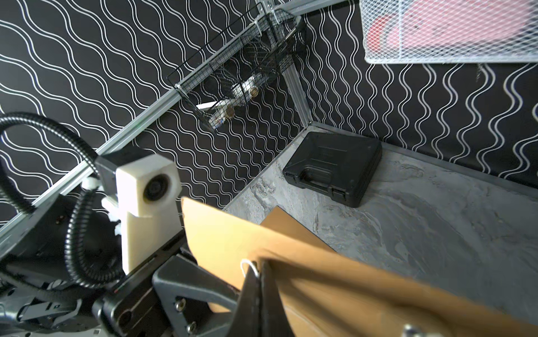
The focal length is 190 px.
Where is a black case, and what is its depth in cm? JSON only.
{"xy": [334, 166], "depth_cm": 52.6}
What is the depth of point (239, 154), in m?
0.741
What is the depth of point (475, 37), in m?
0.212
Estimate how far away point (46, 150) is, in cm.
44.1
